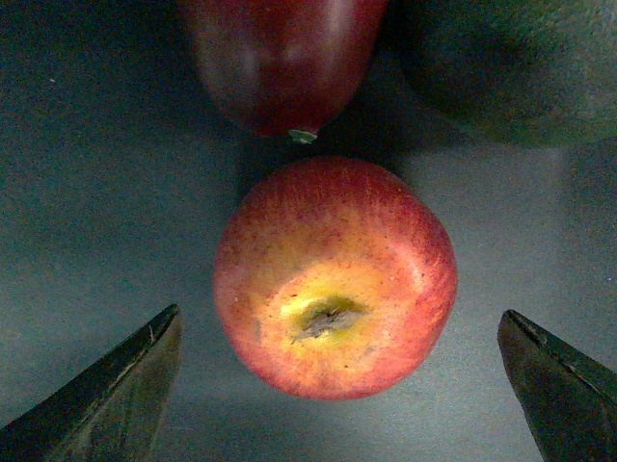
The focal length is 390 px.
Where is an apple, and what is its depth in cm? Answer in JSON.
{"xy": [335, 279], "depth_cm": 10.1}
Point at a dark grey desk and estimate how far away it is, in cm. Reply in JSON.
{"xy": [87, 192], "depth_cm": 16.1}
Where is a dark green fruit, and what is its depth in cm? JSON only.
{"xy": [511, 67], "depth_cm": 9.4}
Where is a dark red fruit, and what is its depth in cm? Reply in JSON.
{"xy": [281, 62], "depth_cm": 9.9}
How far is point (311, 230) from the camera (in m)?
0.100
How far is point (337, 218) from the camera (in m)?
0.101
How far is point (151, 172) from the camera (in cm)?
15.9
